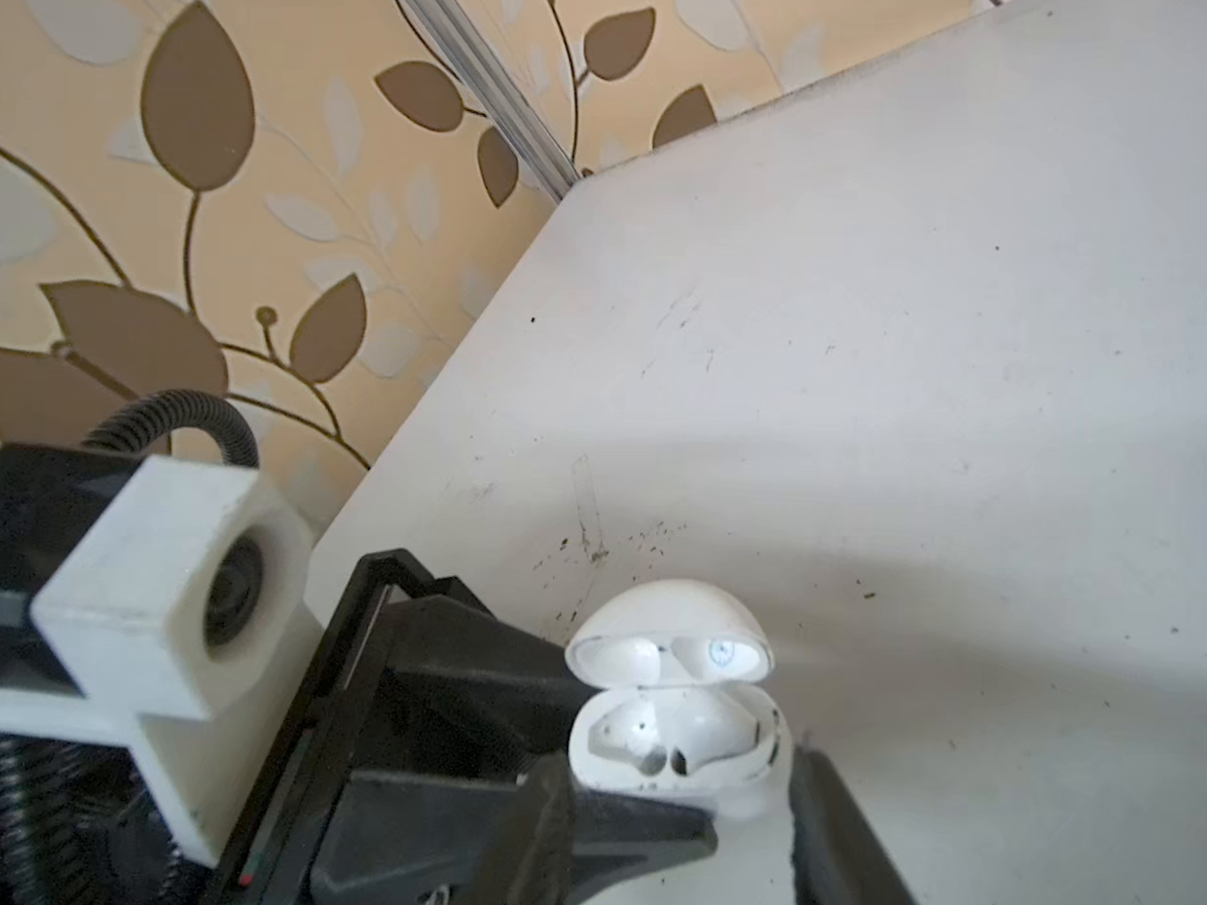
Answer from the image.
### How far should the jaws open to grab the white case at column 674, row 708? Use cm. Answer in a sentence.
The span of the white case at column 674, row 708 from edge to edge is 4.0 centimetres.

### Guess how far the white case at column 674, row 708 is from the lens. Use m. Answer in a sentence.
The camera sees the white case at column 674, row 708 at a depth of 0.138 metres.

